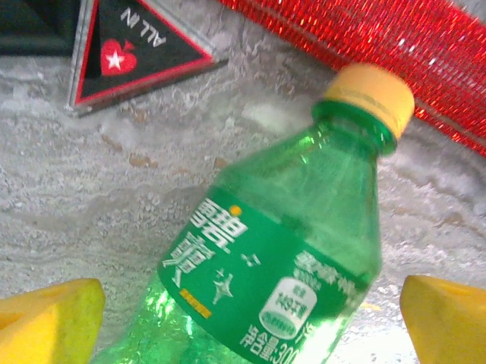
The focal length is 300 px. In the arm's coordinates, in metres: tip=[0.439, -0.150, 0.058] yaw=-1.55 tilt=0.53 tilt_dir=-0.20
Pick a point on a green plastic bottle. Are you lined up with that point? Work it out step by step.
Green plastic bottle: at (281, 250)
Where the gripper would land: (250, 294)
Gap right in the picture ≈ 0.006 m
Gap up in the picture ≈ 0.017 m
Picture right, in the arm's axes = (cos(yaw), sin(yaw)) = (cos(-1.55), sin(-1.55)) = (0.021, -1.000)
Picture up, in the arm's axes = (-sin(yaw), cos(yaw)) = (1.000, 0.021)
Move = gap right × picture right + gap up × picture up = 0.006 × (0.021, -1.000) + 0.017 × (1.000, 0.021) = (0.017, -0.006) m
Goal = tip + move = (0.439, -0.150) + (0.017, -0.006) = (0.456, -0.156) m
Length of the move = √(0.017² + (-0.006)²) = 0.018 m
Lined up (within 0.02 m)? 0.018 < 0.02, so yes
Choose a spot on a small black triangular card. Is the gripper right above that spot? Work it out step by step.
Small black triangular card: at (129, 45)
Where the gripper would land: (250, 294)
Gap right in the picture ≈ -0.046 m
Gap up in the picture ≈ 0.094 m
Picture right, in the arm's axes = (cos(yaw), sin(yaw)) = (cos(-1.55), sin(-1.55)) = (0.021, -1.000)
Picture up, in the arm's axes = (-sin(yaw), cos(yaw)) = (1.000, 0.021)
Move = gap right × picture right + gap up × picture up = -0.046 × (0.021, -1.000) + 0.094 × (1.000, 0.021) = (0.093, 0.048) m
Goal = tip + move = (0.439, -0.150) + (0.093, 0.048) = (0.532, -0.102) m
Length of the move = √(0.093² + 0.048²) = 0.105 m
Lined up (within 0.02 m)? 0.105 ≥ 0.02, so no
